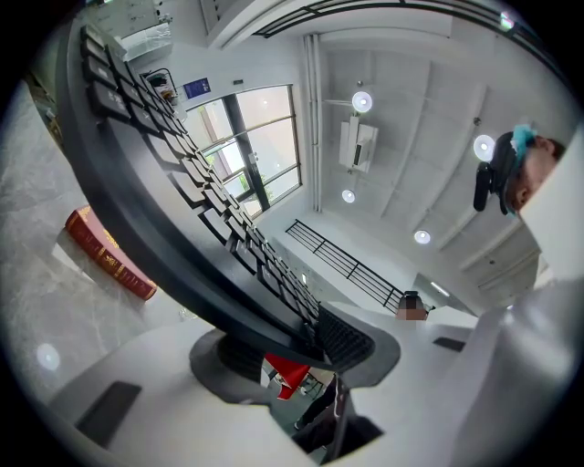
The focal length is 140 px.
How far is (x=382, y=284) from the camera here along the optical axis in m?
3.078

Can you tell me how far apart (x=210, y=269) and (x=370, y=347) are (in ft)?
0.252

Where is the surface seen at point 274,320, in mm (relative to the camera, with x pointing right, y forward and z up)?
(-9, 60, -41)

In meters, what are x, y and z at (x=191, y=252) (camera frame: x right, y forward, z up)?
(-0.036, 0.042, -0.006)

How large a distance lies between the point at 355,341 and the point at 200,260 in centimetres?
8.2

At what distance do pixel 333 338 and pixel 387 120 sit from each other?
308.3 centimetres

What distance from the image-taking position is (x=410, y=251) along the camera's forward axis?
310.7 centimetres

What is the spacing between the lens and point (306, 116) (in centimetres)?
231.0

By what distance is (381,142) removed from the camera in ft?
6.790

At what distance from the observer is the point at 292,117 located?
2.612 m

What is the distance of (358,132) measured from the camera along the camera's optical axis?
2.047 meters

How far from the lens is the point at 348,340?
0.063 m

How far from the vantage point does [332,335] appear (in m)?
0.077

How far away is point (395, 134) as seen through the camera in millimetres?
1774

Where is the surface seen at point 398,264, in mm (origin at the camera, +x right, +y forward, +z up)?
(2785, 3122, -772)

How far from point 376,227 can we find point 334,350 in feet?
13.960
